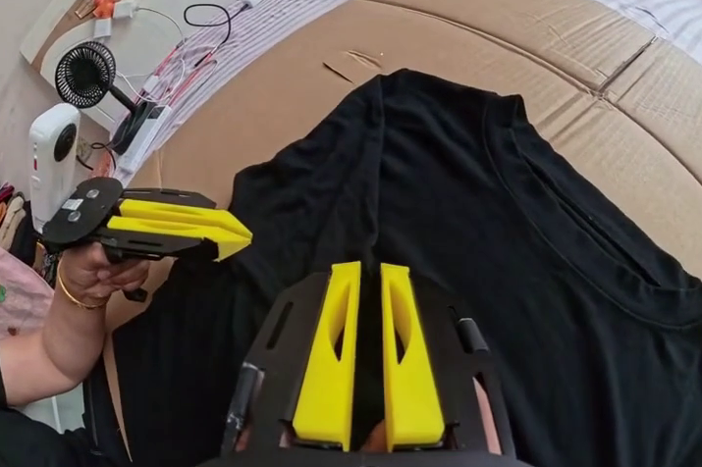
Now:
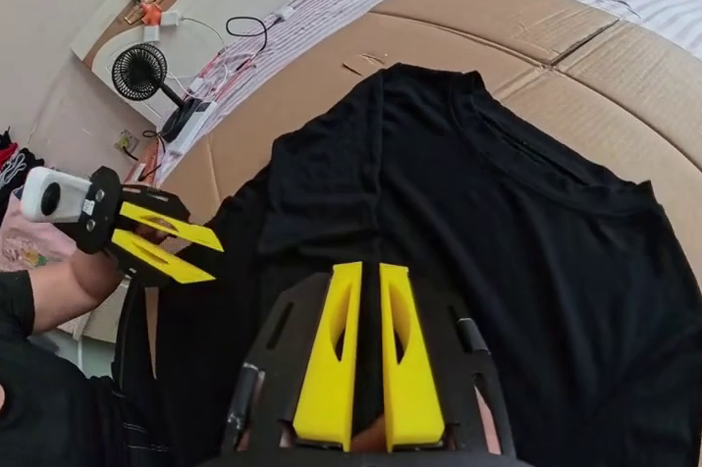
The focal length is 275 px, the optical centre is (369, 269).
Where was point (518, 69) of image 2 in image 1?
[562, 92]
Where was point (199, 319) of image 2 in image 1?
[168, 413]
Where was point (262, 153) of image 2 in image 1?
[225, 188]
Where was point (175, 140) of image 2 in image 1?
[125, 154]
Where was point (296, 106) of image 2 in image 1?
[263, 120]
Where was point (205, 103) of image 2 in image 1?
[159, 108]
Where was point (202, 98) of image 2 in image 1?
[156, 101]
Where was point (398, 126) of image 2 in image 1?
[411, 168]
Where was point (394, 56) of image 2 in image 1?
[394, 57]
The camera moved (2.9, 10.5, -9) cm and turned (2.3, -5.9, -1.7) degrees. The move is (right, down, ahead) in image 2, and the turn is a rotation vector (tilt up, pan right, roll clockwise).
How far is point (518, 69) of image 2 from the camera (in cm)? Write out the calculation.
In image 1: (562, 92)
Lens distortion: too large to triangulate
Depth by eye: about 29.7 cm
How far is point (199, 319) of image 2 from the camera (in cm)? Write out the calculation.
In image 1: (168, 413)
Lens distortion: too large to triangulate
Depth by eye: about 35.9 cm
